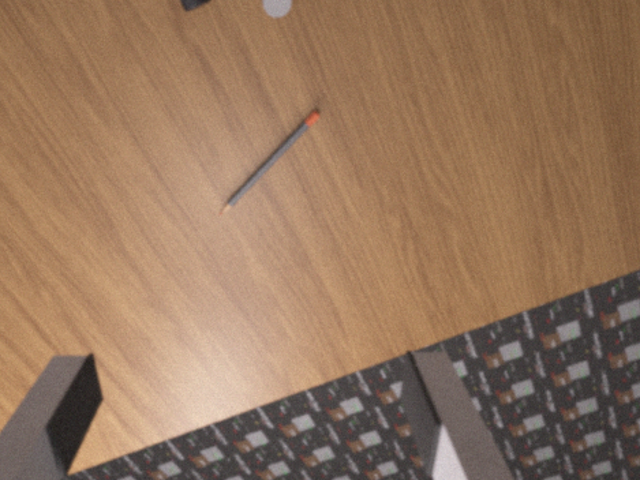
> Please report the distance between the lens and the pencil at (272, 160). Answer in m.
0.38
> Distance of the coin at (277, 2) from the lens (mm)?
329
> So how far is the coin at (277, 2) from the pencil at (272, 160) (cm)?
13
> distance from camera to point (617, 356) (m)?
1.68
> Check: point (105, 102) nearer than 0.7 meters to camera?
yes
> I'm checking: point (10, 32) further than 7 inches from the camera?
yes
